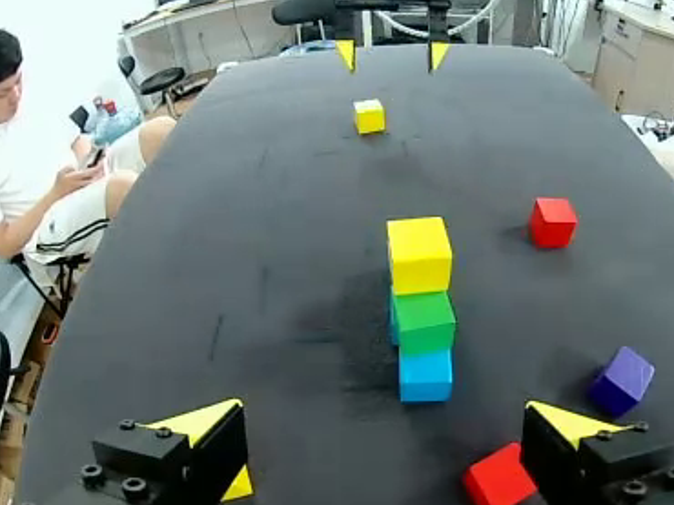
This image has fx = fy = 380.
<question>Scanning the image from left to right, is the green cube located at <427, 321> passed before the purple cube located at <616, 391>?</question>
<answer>yes</answer>
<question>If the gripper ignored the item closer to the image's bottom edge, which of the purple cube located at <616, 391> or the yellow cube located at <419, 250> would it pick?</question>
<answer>the yellow cube</answer>
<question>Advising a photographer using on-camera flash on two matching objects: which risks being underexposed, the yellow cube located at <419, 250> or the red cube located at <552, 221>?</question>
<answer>the red cube</answer>
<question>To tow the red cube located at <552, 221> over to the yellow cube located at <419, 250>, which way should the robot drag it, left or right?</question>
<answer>left</answer>
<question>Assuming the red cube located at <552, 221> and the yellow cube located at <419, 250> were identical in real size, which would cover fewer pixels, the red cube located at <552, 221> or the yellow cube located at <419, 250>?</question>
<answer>the red cube</answer>
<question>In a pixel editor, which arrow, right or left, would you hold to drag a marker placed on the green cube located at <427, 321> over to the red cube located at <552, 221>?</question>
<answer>right</answer>
